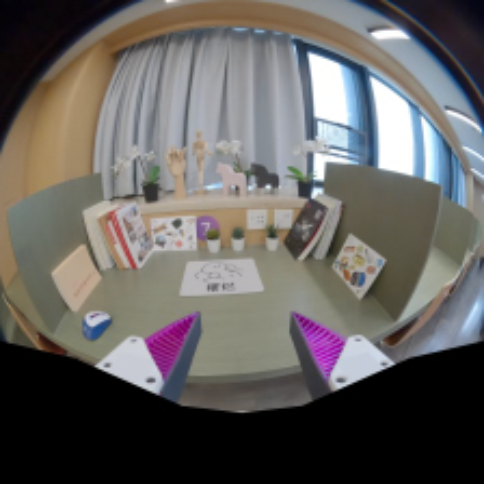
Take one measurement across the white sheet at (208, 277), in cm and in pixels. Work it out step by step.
Real size ≈ 25.8 cm
Edges: (181, 279), (257, 275)
Size in pixels = √((257 - 181)² + (279 - 275)²) = 76 px
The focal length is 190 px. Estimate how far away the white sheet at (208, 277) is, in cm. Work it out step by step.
Depth = focal length · real size / size in pixels = 190 · 25.8 / 76 = 64.5 cm
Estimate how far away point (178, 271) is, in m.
0.66
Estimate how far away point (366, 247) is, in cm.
52.9
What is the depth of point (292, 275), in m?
0.64
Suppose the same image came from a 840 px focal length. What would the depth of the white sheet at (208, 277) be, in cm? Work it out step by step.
Depth = focal length · real size / size in pixels = 840 · 25.8 / 76 = 285.2 cm
